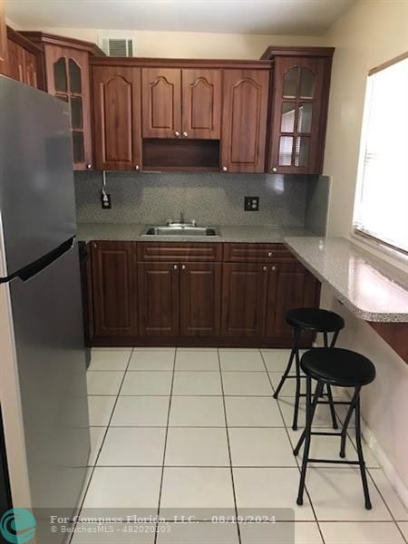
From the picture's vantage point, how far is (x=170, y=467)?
215cm

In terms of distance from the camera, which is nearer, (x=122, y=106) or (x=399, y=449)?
(x=399, y=449)

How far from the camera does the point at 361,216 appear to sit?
8.75 ft

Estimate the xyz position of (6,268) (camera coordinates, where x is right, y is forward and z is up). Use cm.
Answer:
(-53, 114, 1)

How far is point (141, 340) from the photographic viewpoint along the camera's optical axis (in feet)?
11.4

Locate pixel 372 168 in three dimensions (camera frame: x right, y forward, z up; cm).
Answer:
(99, 253, 61)

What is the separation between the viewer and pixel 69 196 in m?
1.75

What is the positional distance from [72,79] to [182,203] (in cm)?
130

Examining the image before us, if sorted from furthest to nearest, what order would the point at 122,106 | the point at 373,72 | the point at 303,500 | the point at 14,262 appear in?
the point at 122,106, the point at 373,72, the point at 303,500, the point at 14,262

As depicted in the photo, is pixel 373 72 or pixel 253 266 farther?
pixel 253 266

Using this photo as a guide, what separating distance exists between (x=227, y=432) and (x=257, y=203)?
2082 millimetres

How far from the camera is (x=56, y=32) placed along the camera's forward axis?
334 cm

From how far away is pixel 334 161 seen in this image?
3111 millimetres

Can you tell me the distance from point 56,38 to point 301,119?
1.85 m

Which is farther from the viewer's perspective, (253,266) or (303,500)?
(253,266)

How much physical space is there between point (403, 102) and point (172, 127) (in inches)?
66.9

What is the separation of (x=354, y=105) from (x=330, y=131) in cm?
48

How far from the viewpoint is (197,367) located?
3170 mm

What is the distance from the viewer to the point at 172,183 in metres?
3.77

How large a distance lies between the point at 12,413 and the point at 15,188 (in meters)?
0.64

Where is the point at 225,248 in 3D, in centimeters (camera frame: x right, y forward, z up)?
(16, 330, 18)

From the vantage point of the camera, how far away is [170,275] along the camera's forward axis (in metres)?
3.34

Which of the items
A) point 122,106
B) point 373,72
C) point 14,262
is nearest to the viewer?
point 14,262
